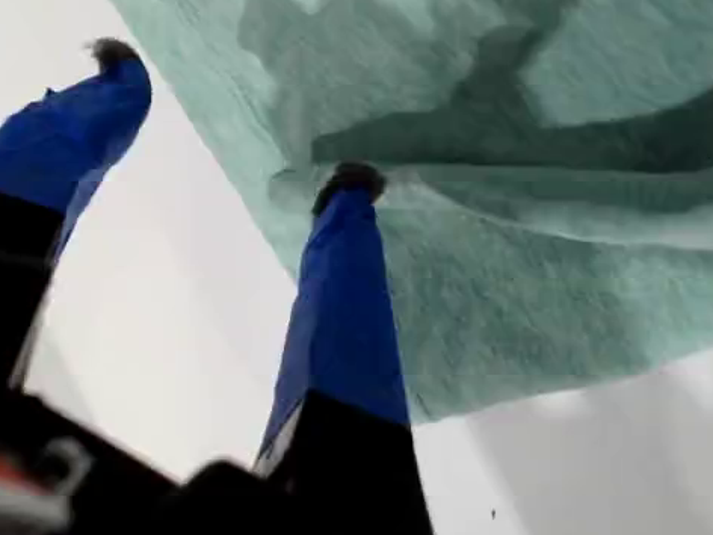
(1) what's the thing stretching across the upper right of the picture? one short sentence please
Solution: it's a piece of soft green cloth, like a towel, with a fold in it.
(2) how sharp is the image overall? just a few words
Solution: fairly soft and blurry
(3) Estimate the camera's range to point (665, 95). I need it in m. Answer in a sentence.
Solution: The picture puts point (665, 95) at a depth of 0.141 metres.
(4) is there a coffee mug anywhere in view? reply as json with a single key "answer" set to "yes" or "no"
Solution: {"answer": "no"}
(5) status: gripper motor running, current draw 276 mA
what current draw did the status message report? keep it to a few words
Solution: 276 mA
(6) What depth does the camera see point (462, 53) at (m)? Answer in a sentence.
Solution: From the lens, point (462, 53) is about 0.157 metres away.
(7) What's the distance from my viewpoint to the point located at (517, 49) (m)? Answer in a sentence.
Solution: In this image, the depth of the point located at (517, 49) is roughly 0.152 metres.
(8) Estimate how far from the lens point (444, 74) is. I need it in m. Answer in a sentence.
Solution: In camera coordinates, point (444, 74) has a depth of 0.160 metres.
